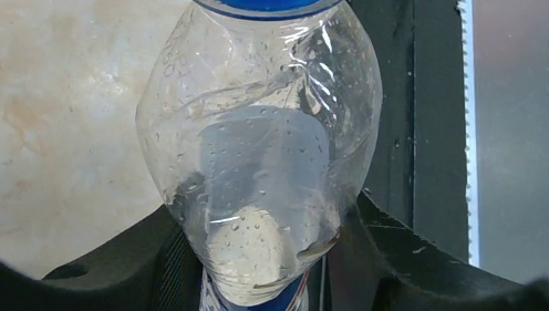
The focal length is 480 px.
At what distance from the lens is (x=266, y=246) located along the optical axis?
0.357ft

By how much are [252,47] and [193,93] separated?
14mm

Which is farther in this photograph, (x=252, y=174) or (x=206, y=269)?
(x=206, y=269)

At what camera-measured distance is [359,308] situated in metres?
0.09

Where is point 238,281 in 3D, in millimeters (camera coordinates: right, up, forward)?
(-9, -30, 117)

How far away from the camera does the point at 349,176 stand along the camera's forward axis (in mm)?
107

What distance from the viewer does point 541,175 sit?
43.3 cm

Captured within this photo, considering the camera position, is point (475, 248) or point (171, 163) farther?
point (475, 248)

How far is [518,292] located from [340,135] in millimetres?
57

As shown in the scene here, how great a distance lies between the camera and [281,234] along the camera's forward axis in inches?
4.22

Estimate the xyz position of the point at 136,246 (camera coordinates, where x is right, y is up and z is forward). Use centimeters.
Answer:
(-2.6, -1.7, 8.9)

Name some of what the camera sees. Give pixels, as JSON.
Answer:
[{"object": "clear bottle", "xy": [262, 142]}]

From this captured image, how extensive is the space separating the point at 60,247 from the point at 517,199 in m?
0.36

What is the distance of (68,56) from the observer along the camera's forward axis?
296 millimetres

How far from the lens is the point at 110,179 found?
294 millimetres

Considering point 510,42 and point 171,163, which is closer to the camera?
point 171,163

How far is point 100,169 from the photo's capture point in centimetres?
29.3

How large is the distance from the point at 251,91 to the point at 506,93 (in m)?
0.42
